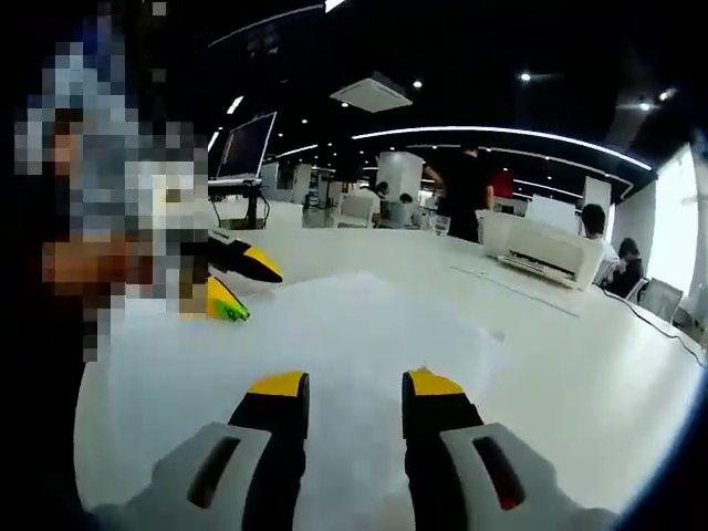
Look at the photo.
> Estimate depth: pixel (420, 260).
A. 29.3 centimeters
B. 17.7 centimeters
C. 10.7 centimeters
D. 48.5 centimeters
D
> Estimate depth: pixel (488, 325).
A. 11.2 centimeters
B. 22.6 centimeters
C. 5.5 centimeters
B
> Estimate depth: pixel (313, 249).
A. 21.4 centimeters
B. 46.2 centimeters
B
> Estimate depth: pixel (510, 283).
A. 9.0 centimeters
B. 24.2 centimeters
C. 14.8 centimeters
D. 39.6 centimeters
D
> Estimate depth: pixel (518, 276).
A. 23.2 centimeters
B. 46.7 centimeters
B
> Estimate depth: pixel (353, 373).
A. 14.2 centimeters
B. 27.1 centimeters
A
